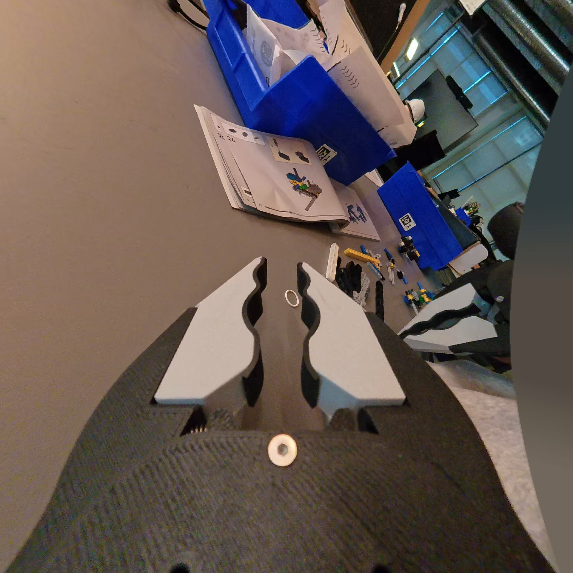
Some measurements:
[request] Please compare the open instruction booklet at [272, 176] and pixel [48, 270] and say which is nearer to the camera. Format: JSON
[reply] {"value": "pixel [48, 270]"}
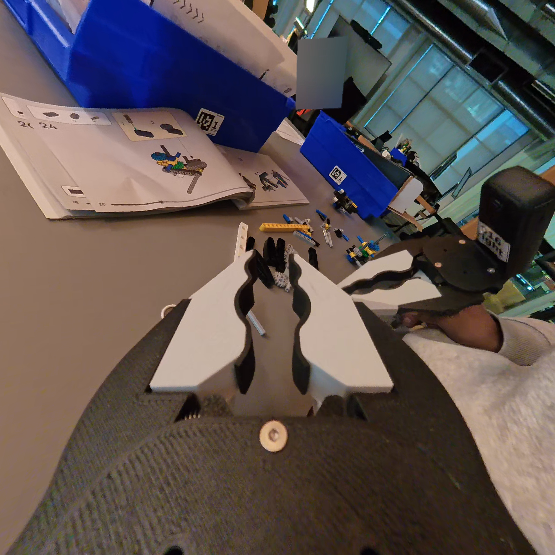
[request] Please compare pixel [518, 133] and the part-built model at [362, 251] and say which is nearer to the camera. Format: JSON
[reply] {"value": "part-built model at [362, 251]"}
